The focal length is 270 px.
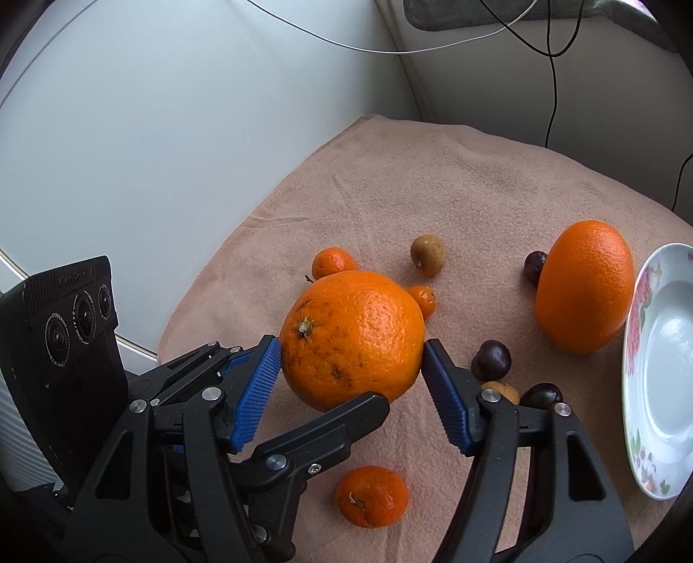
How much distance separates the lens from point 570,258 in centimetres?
10.2

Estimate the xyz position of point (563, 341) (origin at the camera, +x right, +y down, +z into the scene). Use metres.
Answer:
(0.116, 0.037, 0.106)

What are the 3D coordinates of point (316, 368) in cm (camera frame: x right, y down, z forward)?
(-1.3, 3.8, 10.2)

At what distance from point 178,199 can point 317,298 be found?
24.5cm

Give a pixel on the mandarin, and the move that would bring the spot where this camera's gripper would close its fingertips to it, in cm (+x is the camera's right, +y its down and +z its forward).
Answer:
(373,495), offset (1.2, 7.7, -2.9)

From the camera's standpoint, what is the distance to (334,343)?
0.334 feet

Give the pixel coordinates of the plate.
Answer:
[641, 329]

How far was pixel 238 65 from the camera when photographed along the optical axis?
0.219 m

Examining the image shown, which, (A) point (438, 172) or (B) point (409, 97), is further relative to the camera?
(B) point (409, 97)

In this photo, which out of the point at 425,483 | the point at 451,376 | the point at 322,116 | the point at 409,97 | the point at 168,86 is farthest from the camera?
the point at 409,97

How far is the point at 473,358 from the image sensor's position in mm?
141

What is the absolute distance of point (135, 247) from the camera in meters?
0.233

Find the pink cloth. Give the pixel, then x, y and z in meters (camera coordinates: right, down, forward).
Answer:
[433,181], at (0.083, -0.090, 0.240)

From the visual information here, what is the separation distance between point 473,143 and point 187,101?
1.045 ft

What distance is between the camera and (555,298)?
109 mm

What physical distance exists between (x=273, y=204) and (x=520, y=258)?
28.3 cm

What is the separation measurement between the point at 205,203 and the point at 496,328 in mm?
318

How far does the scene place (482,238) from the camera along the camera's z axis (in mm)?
190

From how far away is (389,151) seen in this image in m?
0.299

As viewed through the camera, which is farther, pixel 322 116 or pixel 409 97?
pixel 409 97
